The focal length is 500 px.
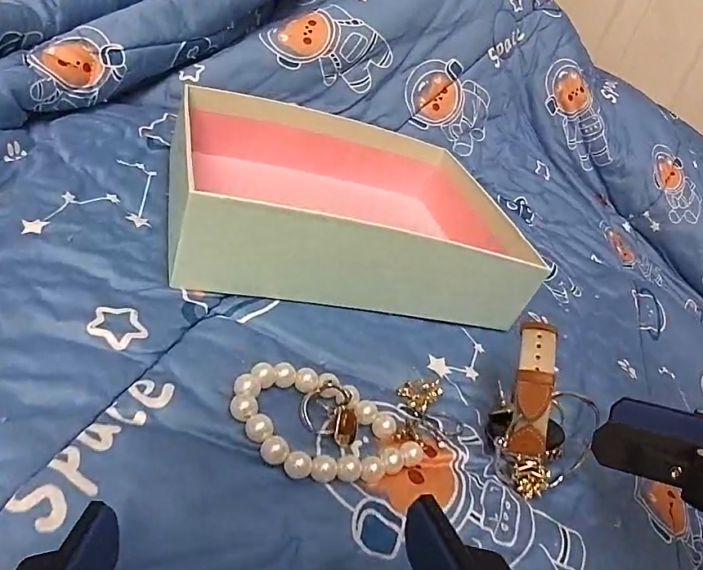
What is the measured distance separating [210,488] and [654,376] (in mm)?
371

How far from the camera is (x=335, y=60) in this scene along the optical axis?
406 mm

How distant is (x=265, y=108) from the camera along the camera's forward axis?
1.036 feet

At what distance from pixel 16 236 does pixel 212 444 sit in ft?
0.42

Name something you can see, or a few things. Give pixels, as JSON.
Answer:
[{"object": "pearl bracelet", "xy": [308, 424]}]

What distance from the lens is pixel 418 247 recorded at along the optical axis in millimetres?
233

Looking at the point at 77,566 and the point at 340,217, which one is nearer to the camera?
the point at 77,566

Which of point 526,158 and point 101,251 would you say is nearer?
point 101,251

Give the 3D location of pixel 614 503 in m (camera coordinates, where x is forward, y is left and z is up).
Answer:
(0.218, -0.142, -0.104)

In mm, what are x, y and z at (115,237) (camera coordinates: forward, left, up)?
(215, 108, 25)

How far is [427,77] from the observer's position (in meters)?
0.45

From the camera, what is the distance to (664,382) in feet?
1.19

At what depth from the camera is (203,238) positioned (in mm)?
198

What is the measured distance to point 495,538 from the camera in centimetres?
16.8

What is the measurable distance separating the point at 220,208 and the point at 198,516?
0.12 metres

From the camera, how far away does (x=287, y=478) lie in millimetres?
155

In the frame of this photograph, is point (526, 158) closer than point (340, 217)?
No

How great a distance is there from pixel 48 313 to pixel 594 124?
1.975ft
